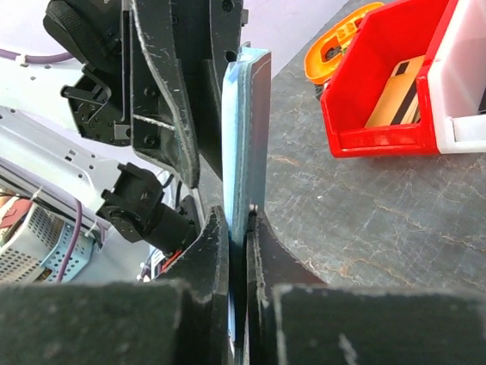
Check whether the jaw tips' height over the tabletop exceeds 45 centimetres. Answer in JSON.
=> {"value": false}
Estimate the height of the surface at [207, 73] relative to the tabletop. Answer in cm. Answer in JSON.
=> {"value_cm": 22.3}
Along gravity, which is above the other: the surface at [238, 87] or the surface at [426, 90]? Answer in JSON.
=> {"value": "surface at [238, 87]"}
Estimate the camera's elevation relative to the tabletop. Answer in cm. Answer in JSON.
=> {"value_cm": 27.6}
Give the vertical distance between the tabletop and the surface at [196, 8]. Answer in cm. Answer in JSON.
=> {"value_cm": 24.9}
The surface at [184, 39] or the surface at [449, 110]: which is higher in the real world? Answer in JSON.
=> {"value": "surface at [184, 39]"}
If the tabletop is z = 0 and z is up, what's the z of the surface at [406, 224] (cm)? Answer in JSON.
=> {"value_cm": 0.0}
